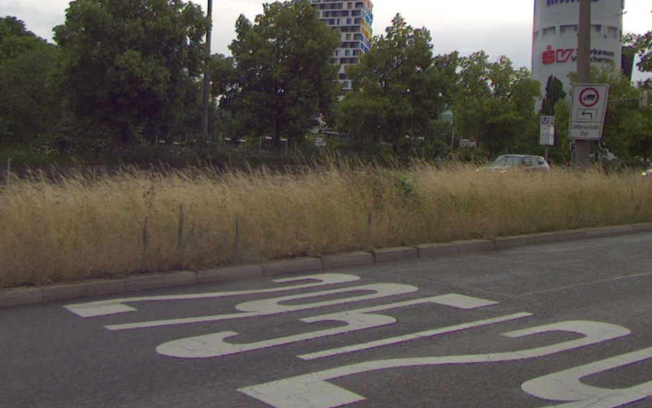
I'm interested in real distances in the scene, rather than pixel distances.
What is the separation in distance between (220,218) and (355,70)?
38309mm

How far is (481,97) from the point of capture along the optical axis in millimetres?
51168

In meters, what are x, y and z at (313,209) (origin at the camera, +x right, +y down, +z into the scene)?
(-0.23, 0.09, 11.30)

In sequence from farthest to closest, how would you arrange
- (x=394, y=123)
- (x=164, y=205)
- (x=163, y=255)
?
(x=394, y=123)
(x=164, y=205)
(x=163, y=255)

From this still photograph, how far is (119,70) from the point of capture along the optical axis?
97.9ft

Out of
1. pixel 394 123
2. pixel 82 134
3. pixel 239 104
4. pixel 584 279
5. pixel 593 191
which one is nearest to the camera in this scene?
pixel 584 279

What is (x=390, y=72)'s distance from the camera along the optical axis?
45.4 metres

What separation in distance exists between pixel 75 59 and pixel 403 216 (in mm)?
23216

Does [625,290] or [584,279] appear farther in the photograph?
[584,279]

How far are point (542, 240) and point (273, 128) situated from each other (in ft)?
93.2

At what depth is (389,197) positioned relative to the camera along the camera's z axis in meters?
13.2

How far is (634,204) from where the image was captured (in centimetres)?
1733

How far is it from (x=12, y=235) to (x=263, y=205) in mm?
4105

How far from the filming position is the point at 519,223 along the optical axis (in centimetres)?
1396

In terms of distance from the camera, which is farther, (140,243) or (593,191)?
(593,191)

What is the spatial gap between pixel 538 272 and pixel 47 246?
6302mm

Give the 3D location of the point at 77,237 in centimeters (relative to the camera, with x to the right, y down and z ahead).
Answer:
(-310, 43, 832)

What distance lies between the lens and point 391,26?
153 ft

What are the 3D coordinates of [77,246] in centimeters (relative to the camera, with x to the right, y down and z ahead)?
(-313, 55, 841)

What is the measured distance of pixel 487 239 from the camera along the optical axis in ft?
41.6

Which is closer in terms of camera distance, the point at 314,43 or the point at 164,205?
the point at 164,205

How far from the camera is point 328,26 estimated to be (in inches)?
1566

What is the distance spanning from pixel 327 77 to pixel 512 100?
56.3 ft
